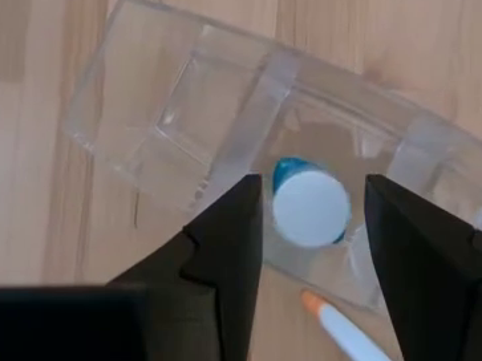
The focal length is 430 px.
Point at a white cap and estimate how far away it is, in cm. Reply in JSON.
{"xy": [311, 207], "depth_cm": 10.0}
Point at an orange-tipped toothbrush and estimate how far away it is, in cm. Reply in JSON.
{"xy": [336, 327], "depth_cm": 21.4}
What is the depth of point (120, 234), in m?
0.23
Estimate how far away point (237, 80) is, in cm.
22.7
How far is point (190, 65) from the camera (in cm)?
23.0
